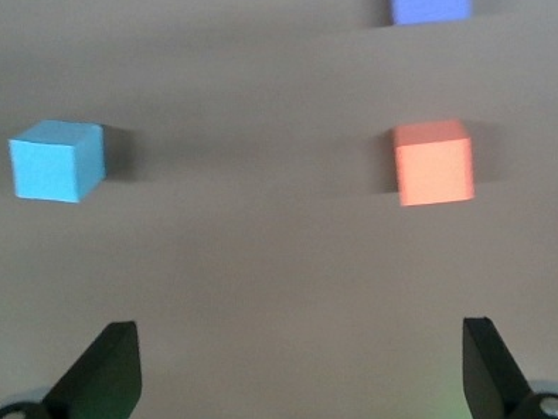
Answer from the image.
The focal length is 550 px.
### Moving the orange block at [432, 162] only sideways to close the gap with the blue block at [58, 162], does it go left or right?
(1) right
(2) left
(2)

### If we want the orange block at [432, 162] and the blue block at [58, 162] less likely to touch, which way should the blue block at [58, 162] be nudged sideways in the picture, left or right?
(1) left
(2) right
(1)

